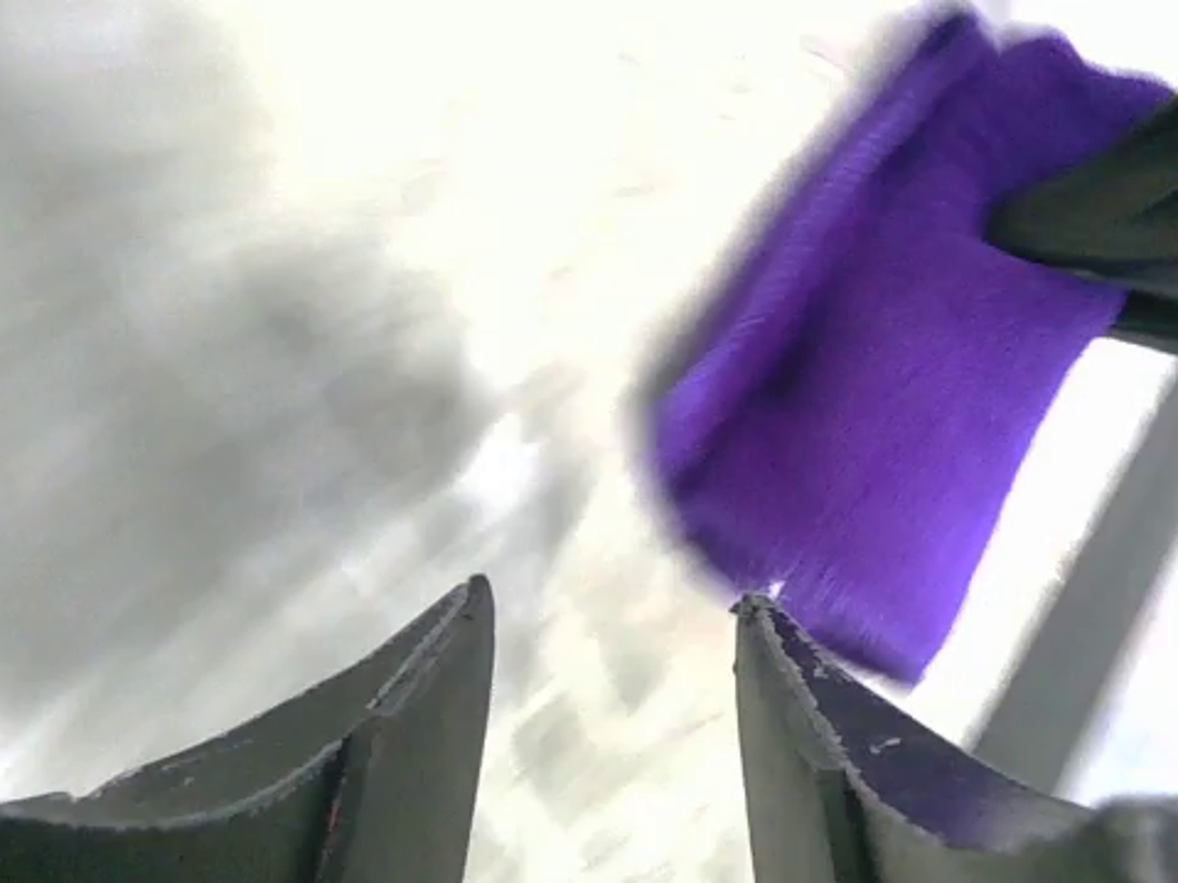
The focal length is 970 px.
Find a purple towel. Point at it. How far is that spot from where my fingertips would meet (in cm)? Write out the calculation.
Where the fingertips would meet: pixel (615, 612), depth ≈ 14.9 cm
Purple towel: pixel (861, 394), depth ≈ 19.7 cm
Forward = object depth − fingertip depth = 19.7 − 14.9 = 4.8 cm
Right of the fingertips ≈ 4.9 cm
Down from the fingertips ≈ -3.9 cm
Total distance = √(forward² + right² + down²) = √(4.8² + 4.9² + (-3.9)²) = 7.9 cm
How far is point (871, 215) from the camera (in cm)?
21.6
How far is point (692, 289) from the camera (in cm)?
21.3
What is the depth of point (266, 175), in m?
0.145
